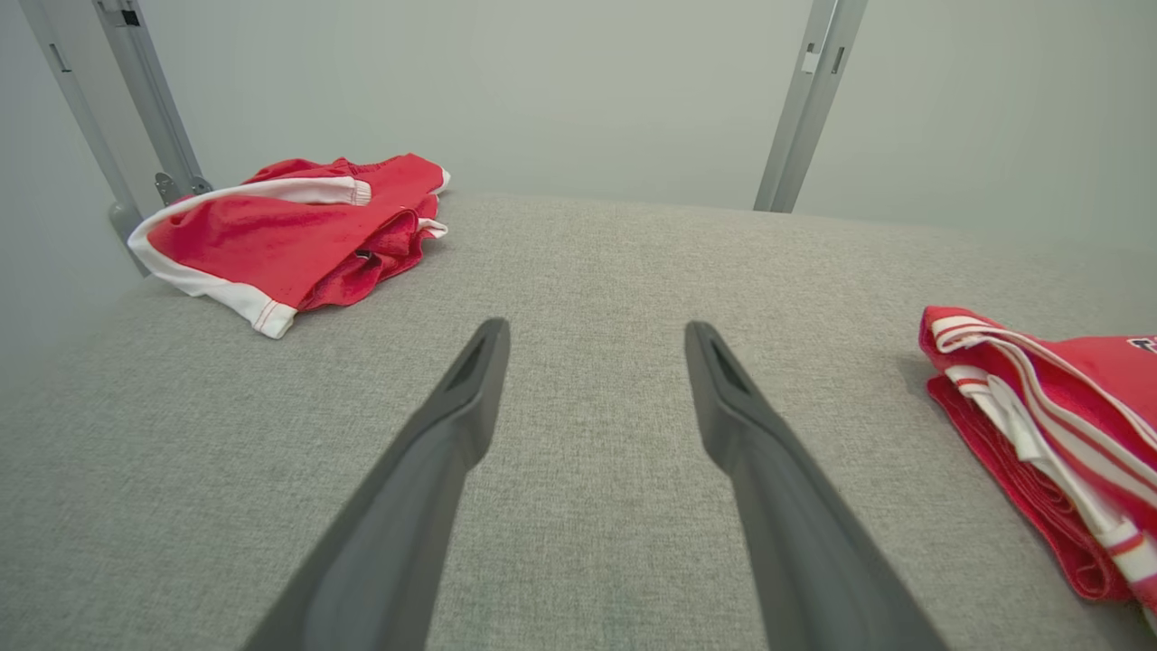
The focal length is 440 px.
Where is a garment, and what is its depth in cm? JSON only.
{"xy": [283, 245], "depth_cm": 28.8}
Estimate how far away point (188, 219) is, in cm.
27.6
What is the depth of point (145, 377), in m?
0.227
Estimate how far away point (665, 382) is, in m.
0.235
